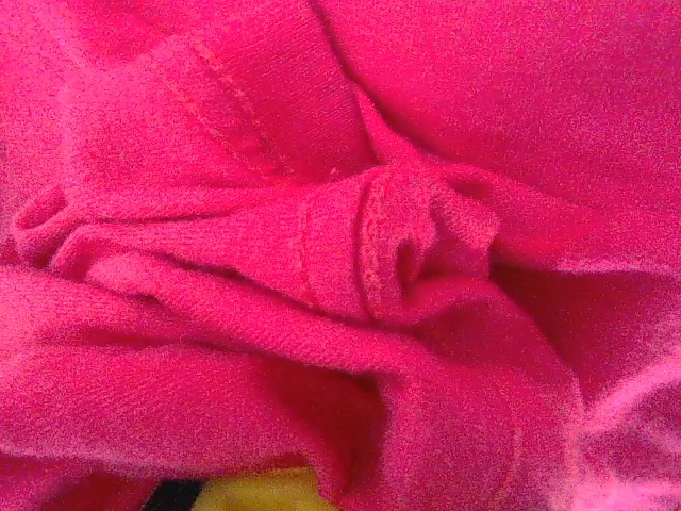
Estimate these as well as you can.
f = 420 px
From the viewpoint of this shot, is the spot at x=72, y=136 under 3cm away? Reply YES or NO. NO
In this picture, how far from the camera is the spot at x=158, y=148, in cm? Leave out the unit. 7.2
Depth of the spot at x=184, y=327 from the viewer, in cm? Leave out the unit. 6.6
